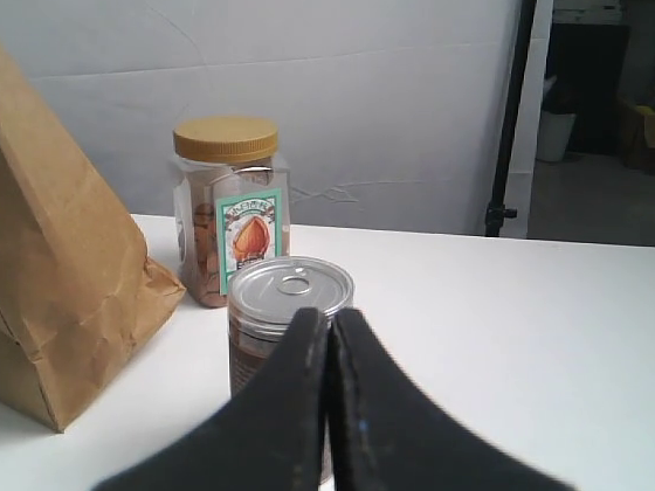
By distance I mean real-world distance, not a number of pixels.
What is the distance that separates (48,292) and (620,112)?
358.5 centimetres

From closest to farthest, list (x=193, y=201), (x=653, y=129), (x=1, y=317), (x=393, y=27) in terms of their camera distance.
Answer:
(x=1, y=317) < (x=193, y=201) < (x=393, y=27) < (x=653, y=129)

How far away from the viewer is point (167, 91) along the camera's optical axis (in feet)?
3.07

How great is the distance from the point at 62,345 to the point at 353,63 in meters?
0.68

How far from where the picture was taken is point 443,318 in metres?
0.53

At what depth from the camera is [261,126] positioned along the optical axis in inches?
20.87

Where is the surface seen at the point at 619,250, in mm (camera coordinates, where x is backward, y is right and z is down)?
(-661, 329, 5)

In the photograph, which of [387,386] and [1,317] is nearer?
[387,386]

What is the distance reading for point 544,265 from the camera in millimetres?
624

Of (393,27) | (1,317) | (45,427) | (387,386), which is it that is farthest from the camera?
(393,27)

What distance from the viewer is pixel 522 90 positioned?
2.966 ft

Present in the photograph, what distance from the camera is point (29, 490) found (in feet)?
1.14

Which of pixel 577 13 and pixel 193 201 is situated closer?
pixel 193 201

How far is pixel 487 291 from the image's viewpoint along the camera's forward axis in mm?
573

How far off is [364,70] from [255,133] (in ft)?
1.50

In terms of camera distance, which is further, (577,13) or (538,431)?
(577,13)

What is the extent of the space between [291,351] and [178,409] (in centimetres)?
34.5

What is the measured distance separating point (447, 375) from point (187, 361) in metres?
0.20

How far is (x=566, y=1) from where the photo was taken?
319.6 centimetres

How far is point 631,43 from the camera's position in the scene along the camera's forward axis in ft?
10.43

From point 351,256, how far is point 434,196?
41.4cm

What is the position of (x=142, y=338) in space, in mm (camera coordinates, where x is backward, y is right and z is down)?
(-442, -141, 71)

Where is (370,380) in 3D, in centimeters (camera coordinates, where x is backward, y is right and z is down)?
(-8.7, 0.6, 2.0)
